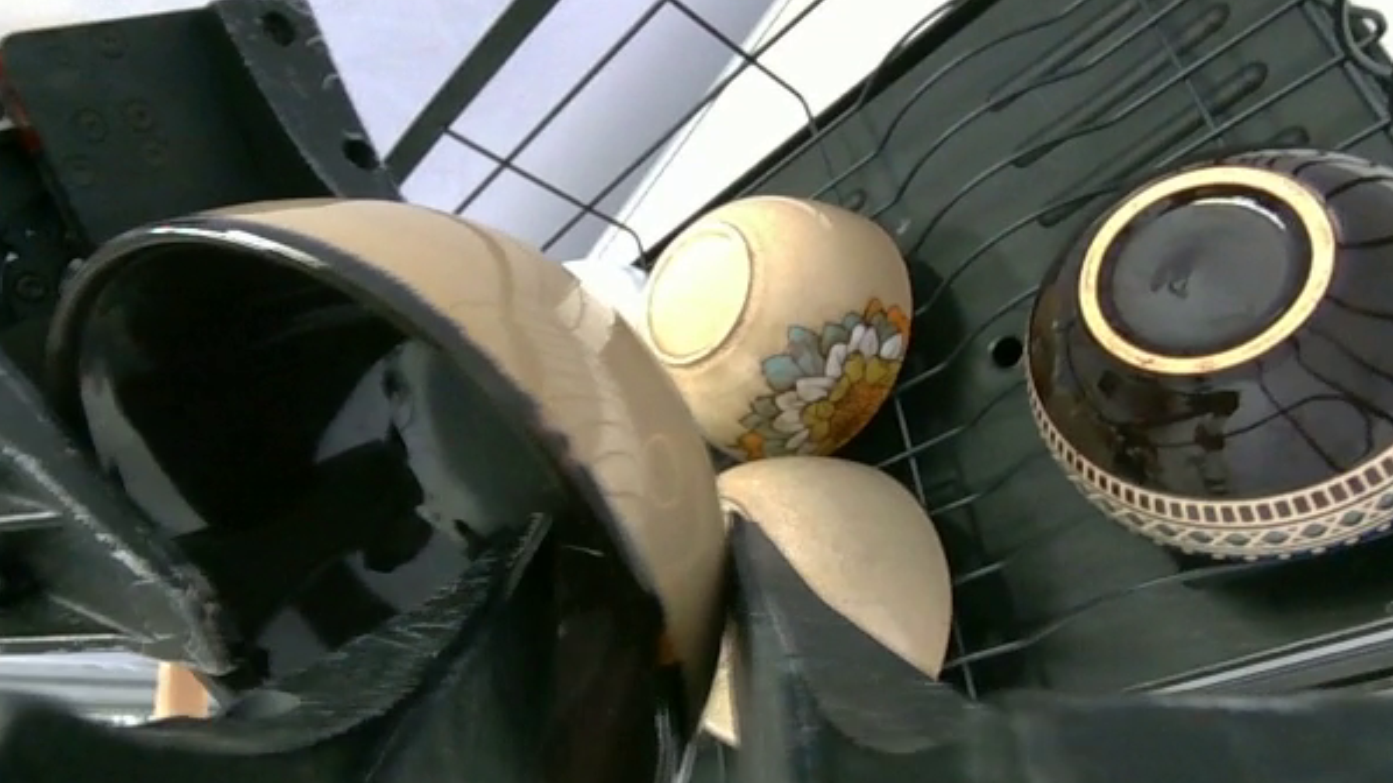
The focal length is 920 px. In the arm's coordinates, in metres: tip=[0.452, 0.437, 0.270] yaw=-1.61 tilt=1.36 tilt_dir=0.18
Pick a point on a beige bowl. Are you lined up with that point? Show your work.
Beige bowl: at (858, 539)
Spot straight below the gripper: (1155, 666)
Gap right in the image ≈ -0.060 m
Gap up in the image ≈ 0.041 m
Image right, in the arm's axes = (cos(yaw), sin(yaw)) = (cos(-1.61), sin(-1.61)) = (-0.039, -0.999)
Image up, in the arm's axes = (-sin(yaw), cos(yaw)) = (0.999, -0.039)
Move = gap right × image right + gap up × image up = -0.060 × (-0.039, -0.999) + 0.041 × (0.999, -0.039) = (0.043, 0.058) m
Goal = tip + move = (0.452, 0.437) + (0.043, 0.058) = (0.495, 0.495) m
Length of the move = √(0.043² + 0.058²) = 0.072 m
Lined up (within 0.02 m)? 0.072 ≥ 0.02, so no
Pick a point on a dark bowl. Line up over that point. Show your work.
Dark bowl: at (1217, 329)
Spot straight below the gripper: (1155, 666)
Gap right in the image ≈ 0.061 m
Gap up in the image ≈ 0.061 m
Image right, in the arm's axes = (cos(yaw), sin(yaw)) = (cos(-1.61), sin(-1.61)) = (-0.039, -0.999)
Image up, in the arm's axes = (-sin(yaw), cos(yaw)) = (0.999, -0.039)
Move = gap right × image right + gap up × image up = 0.061 × (-0.039, -0.999) + 0.061 × (0.999, -0.039) = (0.059, -0.063) m
Goal = tip + move = (0.452, 0.437) + (0.059, -0.063) = (0.511, 0.374) m
Length of the move = √(0.059² + (-0.063)²) = 0.086 m
Already lined up (within 0.02 m)? 0.086 ≥ 0.02, so no
